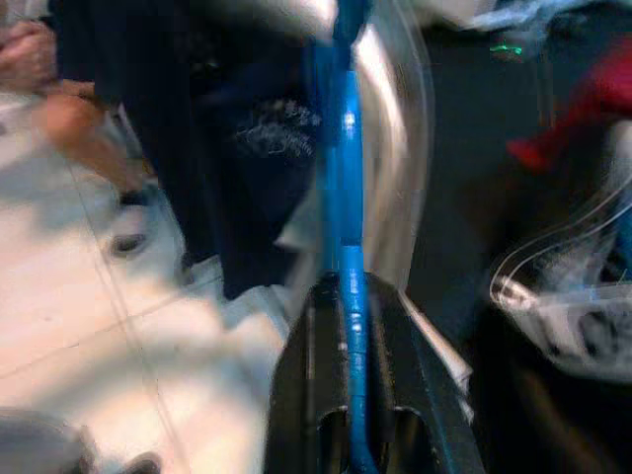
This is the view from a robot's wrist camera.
Measured from the camera, pixel x=292, y=106 is 50 centimeters away.
The z-distance from the camera to pixel x=355, y=165 is 10 centimeters.
From the look of it, pixel x=197, y=402 is 85 centimeters from the camera.
Of pixel x=241, y=116 and pixel x=155, y=396, the one nearer the lens is pixel x=241, y=116.
The distance between the lens and pixel x=276, y=400 is 7 centimeters.
The camera is separated from pixel x=189, y=61 by 47 centimeters.
